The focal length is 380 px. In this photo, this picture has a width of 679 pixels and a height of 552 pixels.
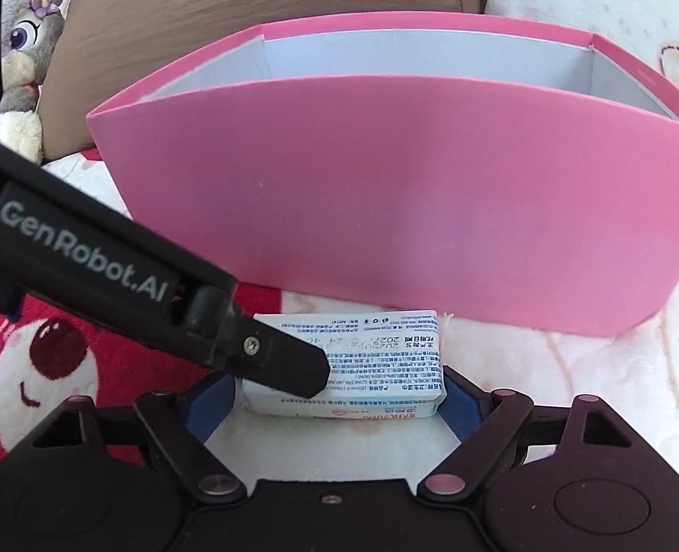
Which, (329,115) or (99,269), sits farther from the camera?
(329,115)

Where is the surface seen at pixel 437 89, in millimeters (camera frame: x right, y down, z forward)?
(30, -57, 104)

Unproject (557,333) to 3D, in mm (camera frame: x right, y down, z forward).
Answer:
(105, 27, 161)

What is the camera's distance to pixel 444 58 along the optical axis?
265 mm

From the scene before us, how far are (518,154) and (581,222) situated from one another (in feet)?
0.119

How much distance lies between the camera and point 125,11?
331 millimetres

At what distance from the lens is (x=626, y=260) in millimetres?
120

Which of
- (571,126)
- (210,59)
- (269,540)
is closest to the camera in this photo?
(269,540)

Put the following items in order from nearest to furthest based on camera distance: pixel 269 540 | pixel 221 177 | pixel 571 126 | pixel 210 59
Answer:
pixel 269 540 → pixel 571 126 → pixel 221 177 → pixel 210 59

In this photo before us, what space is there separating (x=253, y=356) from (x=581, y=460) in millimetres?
82

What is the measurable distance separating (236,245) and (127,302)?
0.132 m

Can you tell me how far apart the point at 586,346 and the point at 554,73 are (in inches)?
8.59

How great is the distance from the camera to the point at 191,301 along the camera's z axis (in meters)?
0.069

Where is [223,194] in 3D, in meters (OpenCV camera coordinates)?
(-0.052, -0.037, 0.164)

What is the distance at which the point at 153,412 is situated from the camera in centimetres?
7.9

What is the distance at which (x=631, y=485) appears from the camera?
0.043 m

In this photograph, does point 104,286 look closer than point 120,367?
Yes

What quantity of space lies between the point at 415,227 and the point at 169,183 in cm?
11.7

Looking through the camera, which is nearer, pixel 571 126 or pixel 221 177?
pixel 571 126

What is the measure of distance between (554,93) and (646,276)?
88 mm

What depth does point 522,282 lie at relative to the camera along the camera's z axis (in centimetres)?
14.8

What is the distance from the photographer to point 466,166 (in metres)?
0.120

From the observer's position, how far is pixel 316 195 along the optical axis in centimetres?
14.9
